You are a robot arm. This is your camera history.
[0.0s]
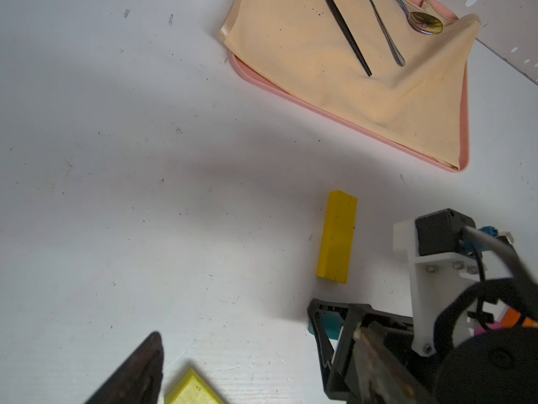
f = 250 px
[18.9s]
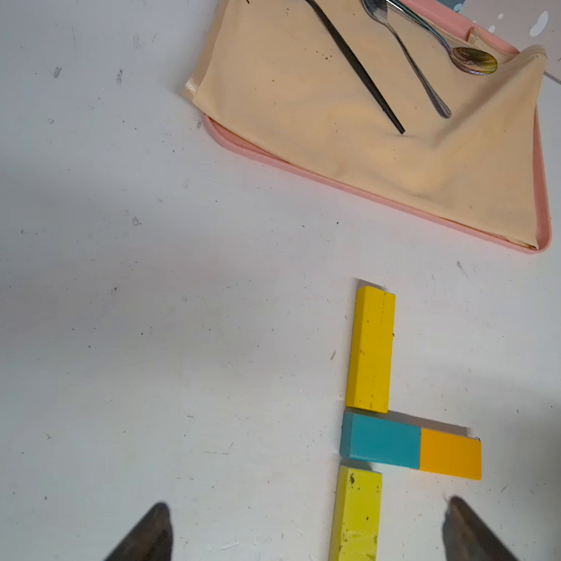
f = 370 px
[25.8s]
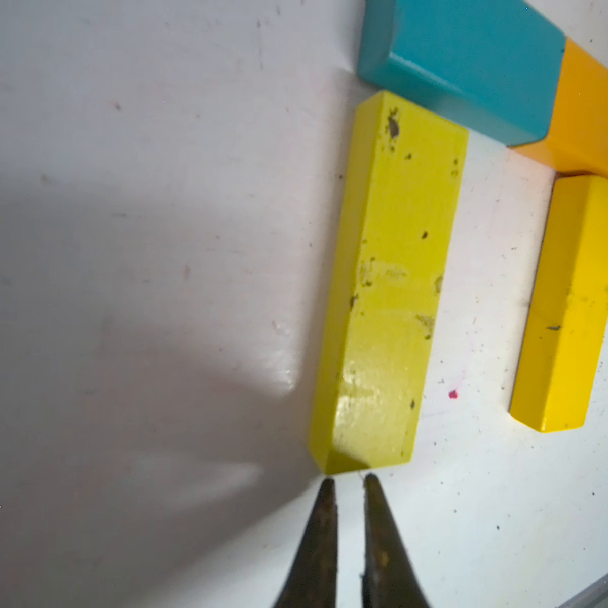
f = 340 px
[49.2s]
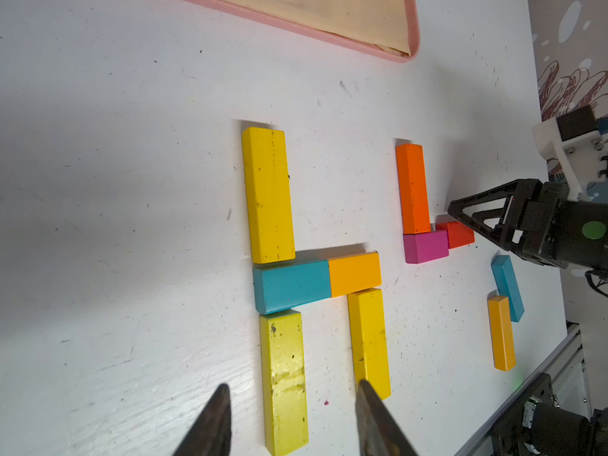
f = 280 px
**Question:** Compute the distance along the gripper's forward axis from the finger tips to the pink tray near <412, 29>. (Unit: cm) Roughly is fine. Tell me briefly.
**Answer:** Something like 31 cm.

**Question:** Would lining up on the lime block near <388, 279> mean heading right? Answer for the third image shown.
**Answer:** Yep

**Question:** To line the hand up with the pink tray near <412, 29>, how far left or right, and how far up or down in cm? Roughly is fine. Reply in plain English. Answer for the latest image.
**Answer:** 14 cm to the right and 13 cm up to line up with the pink tray near <412, 29>.

